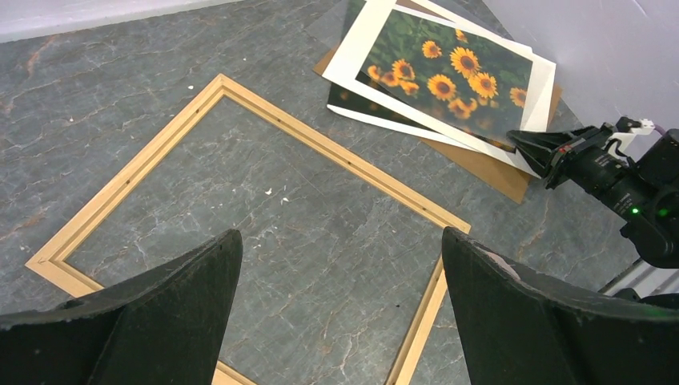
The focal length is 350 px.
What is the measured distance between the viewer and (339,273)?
1.491 feet

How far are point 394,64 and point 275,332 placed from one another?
0.475 meters

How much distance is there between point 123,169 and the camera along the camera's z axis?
17.04 inches

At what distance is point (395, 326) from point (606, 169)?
1.147 ft

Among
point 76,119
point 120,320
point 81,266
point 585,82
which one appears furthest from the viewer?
point 585,82

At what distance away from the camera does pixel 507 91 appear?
65.2cm

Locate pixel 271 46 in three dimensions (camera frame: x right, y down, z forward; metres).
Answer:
(-0.122, -0.244, 0.573)

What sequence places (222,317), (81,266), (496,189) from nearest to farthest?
(222,317), (81,266), (496,189)

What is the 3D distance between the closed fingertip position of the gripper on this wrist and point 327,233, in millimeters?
325

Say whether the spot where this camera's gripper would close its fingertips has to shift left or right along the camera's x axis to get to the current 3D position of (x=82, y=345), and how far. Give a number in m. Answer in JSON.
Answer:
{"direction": "left", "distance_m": 0.043}

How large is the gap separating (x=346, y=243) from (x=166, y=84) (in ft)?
1.148

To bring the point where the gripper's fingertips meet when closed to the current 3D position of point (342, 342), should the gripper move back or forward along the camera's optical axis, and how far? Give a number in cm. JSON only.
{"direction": "forward", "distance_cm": 27.3}

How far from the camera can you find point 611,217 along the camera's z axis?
1.933 feet

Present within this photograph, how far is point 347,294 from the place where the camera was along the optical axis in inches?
17.54

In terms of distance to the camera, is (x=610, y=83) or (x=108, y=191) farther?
(x=610, y=83)

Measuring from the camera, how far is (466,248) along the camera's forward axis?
119 millimetres

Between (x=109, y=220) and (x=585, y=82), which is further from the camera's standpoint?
(x=585, y=82)

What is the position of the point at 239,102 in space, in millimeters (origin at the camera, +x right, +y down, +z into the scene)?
(-159, -137, 516)

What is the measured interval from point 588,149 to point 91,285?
65.2 centimetres

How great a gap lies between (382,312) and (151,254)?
29.4cm

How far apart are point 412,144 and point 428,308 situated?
25.2 cm

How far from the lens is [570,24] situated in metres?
0.657

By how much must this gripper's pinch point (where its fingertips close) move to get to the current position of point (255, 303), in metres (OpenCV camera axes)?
(-0.107, 0.114, 0.269)

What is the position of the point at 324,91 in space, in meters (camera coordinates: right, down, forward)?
(-0.033, -0.166, 0.561)

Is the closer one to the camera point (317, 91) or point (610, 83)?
point (317, 91)

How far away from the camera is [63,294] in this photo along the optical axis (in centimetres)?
37.9

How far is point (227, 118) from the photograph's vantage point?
505mm
